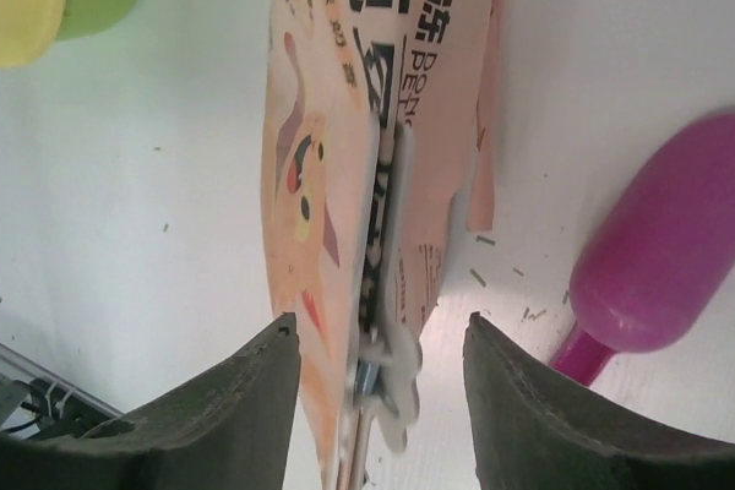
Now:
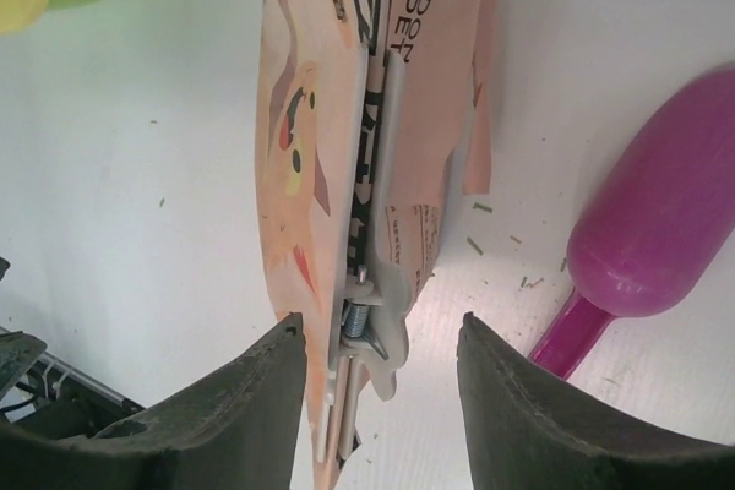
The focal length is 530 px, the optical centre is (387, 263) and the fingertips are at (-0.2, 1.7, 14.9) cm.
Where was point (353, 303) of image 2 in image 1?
[365, 361]
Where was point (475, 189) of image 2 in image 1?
[479, 225]
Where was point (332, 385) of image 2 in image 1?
[345, 439]
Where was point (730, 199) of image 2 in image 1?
[729, 240]
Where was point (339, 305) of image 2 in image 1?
[353, 361]
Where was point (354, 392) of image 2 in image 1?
[364, 439]
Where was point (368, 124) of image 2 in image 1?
[379, 191]
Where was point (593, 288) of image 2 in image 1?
[595, 324]
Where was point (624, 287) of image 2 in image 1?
[625, 324]
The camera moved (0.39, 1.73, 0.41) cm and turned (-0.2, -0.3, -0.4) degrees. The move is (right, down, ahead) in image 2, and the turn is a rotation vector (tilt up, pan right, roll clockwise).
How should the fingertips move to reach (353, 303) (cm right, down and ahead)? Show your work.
Match in image 1: (365, 361)
Lens distortion: small
Without the rotation = (365, 361) rotated by (0.2, 0.3, 0.4) degrees = (367, 359)
Shift in y = 359 - 303 = 56 px
Pixels from centre = 359 - 263 = 96 px
Depth = (focal length * move down - pixels from centre * move ahead) / shift = (530 * 1.73 - 96 * 0.41) / 56 = (916.9 - 39.36) / 56 = 877.54 / 56 = 15.7 cm
Right of the camera = (x - centre x) * depth / focal length = (353 - 387) * 15.7 / 530 = -1.0 cm
Down from the camera = (y - centre y) * depth / focal length = (303 - 263) * 15.7 / 530 = 1.2 cm
Offset = (right, down, depth) - fingertips = (-1.0, 1.2, 15.7) - (-0.2, 1.7, 14.9) = (-0.8, -0.5, 0.8) cm
Is that point where the fingertips would close? maybe
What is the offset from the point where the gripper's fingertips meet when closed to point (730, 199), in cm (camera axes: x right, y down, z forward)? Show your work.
Match in image 1: (729, 240)
Lens distortion: small
Without the rotation = (729, 240) rotated by (0.2, 0.3, 0.4) degrees = (733, 240)
Shift in y = 240 - 199 = 41 px
Pixels from centre = 240 - 263 = -23 px
Depth = (focal length * move down - pixels from centre * move ahead) / shift = (530 * 1.73 - (-23) * 0.41) / 41 = (916.9 - (-9.43)) / 41 = 926.33 / 41 = 22.6 cm
Right of the camera ≈ 14.8 cm
Down from the camera ≈ -2.8 cm
Offset = (right, down, depth) - fingertips = (14.8, -2.8, 22.6) - (-0.2, 1.7, 14.9) = (15.0, -4.5, 7.7) cm
Is that point where the fingertips would close? no
